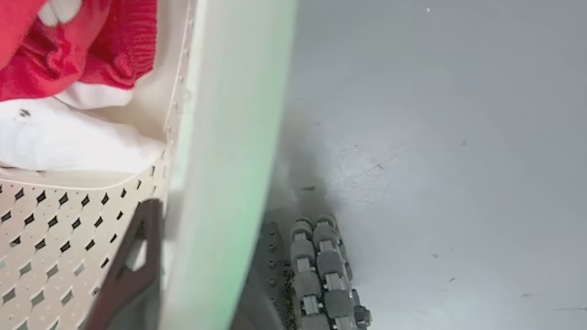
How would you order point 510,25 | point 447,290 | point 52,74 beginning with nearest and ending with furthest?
point 52,74 < point 510,25 < point 447,290

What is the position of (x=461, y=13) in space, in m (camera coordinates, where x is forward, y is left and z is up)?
(0.435, -0.137, 0.128)

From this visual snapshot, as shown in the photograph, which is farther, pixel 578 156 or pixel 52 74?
pixel 578 156

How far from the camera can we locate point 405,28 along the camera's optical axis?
439mm

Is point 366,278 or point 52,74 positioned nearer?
point 52,74

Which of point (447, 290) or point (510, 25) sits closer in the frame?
point (510, 25)

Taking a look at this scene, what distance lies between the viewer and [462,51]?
1.475ft

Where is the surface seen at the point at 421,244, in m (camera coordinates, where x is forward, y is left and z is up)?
(0.545, -0.136, -0.088)

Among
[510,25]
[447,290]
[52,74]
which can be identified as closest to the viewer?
[52,74]

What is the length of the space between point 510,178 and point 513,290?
15.1cm

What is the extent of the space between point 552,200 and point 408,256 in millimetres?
146

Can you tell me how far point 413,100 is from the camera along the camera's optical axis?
1.539 ft

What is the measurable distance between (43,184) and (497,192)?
44.3 cm

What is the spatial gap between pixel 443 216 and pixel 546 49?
0.592 feet

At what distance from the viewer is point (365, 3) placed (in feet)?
1.405

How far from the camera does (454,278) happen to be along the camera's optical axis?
56.8cm

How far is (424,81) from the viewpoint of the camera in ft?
1.513

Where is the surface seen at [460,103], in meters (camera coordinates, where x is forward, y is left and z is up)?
(0.471, -0.148, 0.056)

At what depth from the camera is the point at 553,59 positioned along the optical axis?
46.0 cm

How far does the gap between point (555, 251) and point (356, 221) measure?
0.678 ft

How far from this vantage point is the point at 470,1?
17.00 inches

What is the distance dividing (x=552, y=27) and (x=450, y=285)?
0.936ft

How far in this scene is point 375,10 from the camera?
43.2 centimetres
